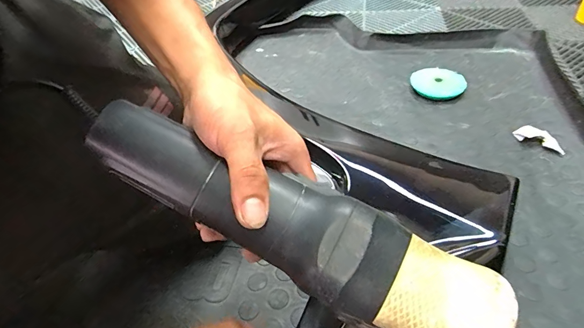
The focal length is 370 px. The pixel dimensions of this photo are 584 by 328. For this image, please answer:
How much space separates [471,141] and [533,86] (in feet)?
0.669

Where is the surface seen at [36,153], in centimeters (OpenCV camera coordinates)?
(-24.5, -1.1, 35.2)

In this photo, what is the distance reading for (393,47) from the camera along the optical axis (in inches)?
31.53

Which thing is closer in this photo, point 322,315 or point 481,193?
point 322,315

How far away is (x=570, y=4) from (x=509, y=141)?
649 mm

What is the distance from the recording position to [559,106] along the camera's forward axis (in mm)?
605

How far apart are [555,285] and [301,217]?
1.142 ft

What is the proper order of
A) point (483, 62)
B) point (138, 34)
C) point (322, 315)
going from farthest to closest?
point (483, 62) → point (322, 315) → point (138, 34)

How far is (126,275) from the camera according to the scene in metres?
0.445

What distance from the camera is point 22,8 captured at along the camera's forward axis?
35.9cm

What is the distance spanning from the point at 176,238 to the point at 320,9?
0.799 metres

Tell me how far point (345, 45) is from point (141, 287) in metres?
0.667

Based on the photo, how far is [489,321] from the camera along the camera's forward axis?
201mm

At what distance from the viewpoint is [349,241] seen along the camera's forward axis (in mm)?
213

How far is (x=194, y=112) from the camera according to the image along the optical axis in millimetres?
252

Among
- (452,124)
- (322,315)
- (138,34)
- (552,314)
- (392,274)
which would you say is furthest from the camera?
(452,124)

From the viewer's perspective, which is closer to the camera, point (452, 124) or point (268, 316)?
point (268, 316)

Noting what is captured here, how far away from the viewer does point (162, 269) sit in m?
0.456

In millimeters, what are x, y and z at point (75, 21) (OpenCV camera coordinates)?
(-225, -149, 381)

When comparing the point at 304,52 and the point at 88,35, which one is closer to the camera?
the point at 88,35

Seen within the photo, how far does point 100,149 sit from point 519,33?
0.808 metres

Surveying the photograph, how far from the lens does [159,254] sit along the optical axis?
18.30 inches

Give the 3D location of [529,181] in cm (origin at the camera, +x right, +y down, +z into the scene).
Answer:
(33.8, 2.6, 52.1)
